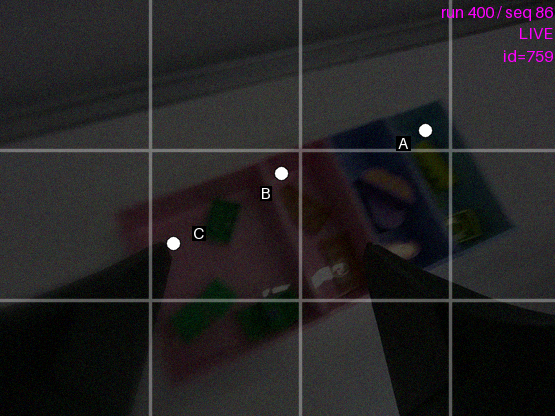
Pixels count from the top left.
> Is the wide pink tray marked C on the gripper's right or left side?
left
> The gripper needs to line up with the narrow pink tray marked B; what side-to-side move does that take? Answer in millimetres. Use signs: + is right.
9
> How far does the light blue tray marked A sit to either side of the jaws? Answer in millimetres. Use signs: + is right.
190
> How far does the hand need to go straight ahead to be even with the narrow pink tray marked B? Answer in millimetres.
210
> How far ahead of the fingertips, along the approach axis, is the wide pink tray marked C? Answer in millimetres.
132
